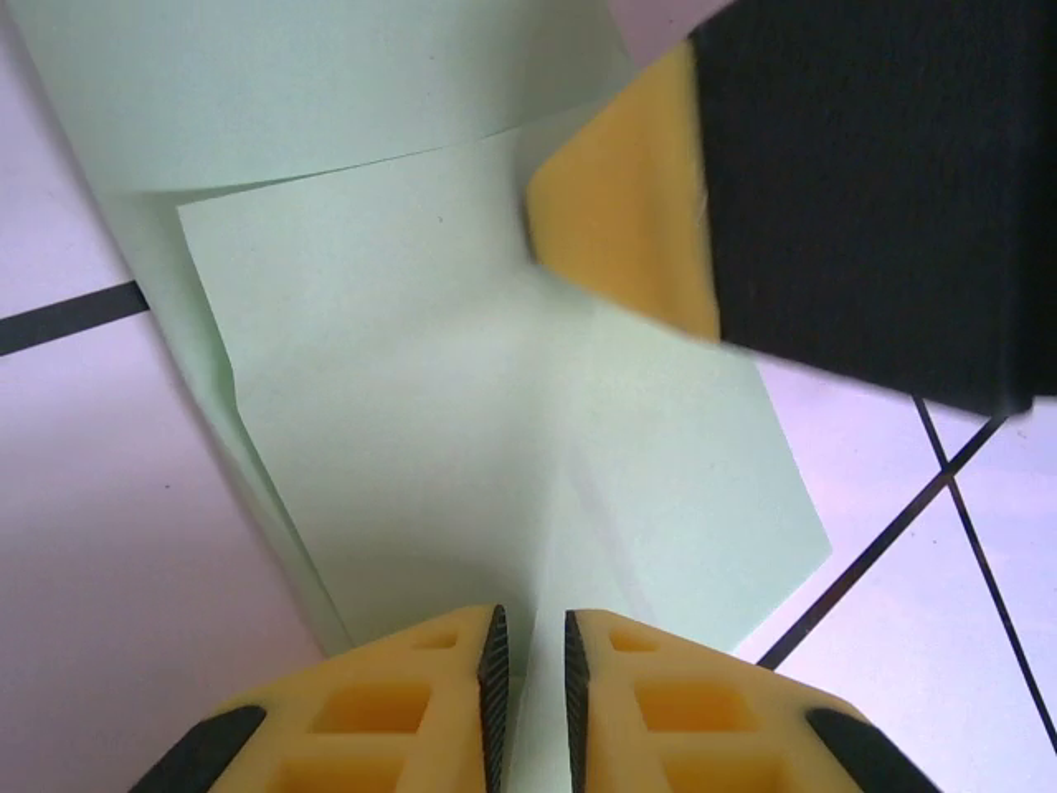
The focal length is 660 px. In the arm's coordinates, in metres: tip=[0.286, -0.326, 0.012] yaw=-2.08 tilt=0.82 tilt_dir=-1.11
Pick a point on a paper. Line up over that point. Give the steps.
Paper: pixel (497, 430)
Going straight down, the gripper lands at: (514, 632)
Gap right in the image ~ -0.004 m
Gap up in the image ~ 0.031 m
Image right, in the arm's axes = (cos(yaw), sin(yaw)) = (cos(-2.08), sin(-2.08)) = (-0.487, -0.873)
Image up, in the arm's axes = (-sin(yaw), cos(yaw)) = (0.873, -0.487)
Move = gap right * image right + gap up * image up = -0.004 * (-0.487, -0.873) + 0.031 * (0.873, -0.487) = (0.029, -0.012) m
Goal = tip + move = (0.286, -0.326) + (0.029, -0.012) = (0.315, -0.338) m
Length of the move = sqrt(0.029**2 + (-0.012)**2) = 0.031 m
Lined up before moving (within 0.02 m)? 0.031 >= 0.02, so no
